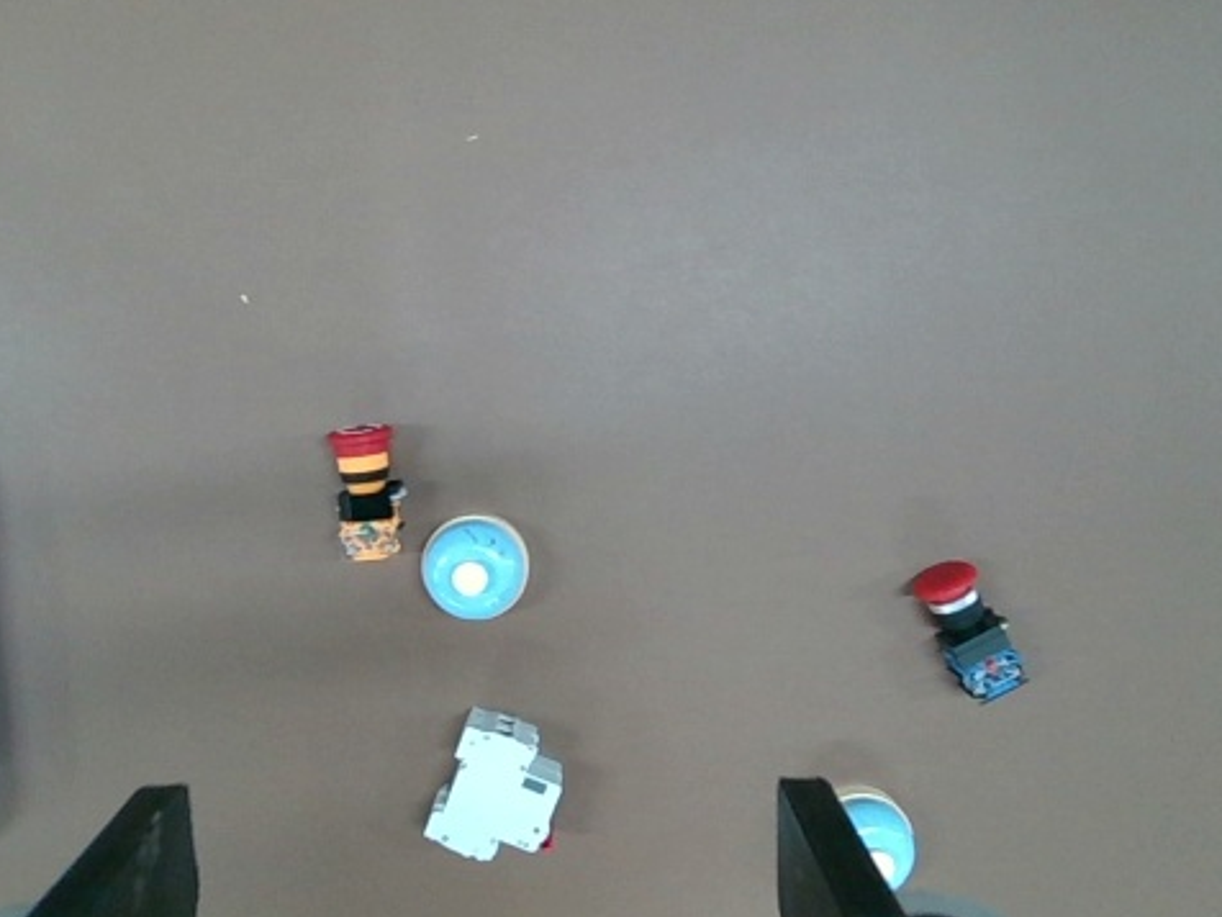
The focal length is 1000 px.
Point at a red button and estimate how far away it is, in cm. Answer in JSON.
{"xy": [946, 581], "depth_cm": 58.2}
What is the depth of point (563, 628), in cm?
61.3
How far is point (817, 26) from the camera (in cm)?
57.9
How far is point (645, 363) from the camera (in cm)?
59.9
